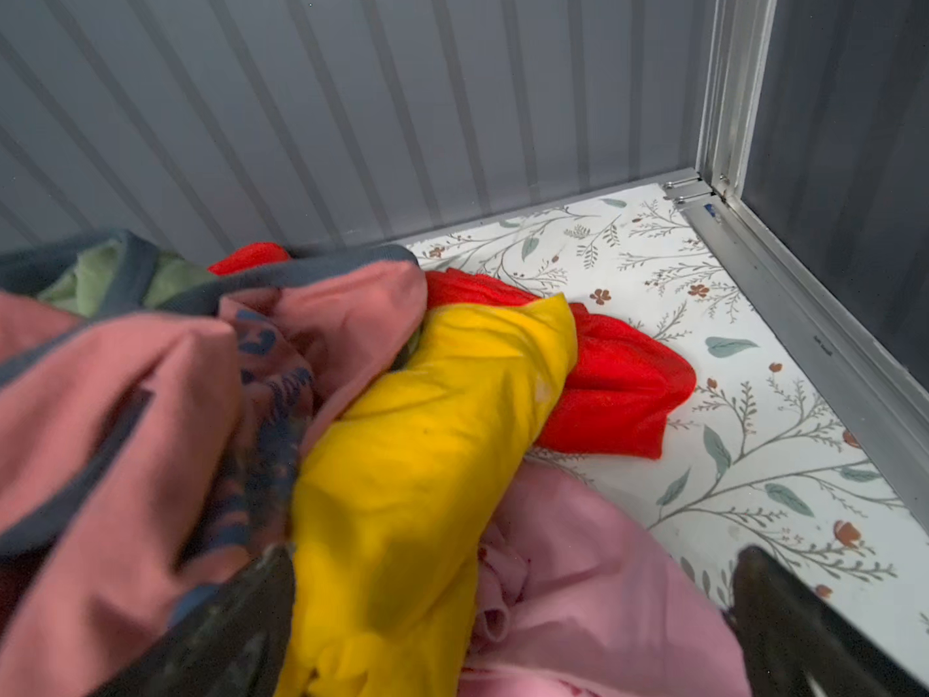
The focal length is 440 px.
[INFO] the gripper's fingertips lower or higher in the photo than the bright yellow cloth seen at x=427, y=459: lower
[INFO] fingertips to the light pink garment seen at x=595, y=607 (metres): 0.04 to the right / 0.10 down / 0.05 forward
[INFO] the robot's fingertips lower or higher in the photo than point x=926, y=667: higher
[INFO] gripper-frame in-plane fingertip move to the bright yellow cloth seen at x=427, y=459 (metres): 0.03 to the left / 0.03 down
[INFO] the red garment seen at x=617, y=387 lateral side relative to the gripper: right
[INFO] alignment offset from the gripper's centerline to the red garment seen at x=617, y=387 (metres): 0.06 to the right / 0.07 down
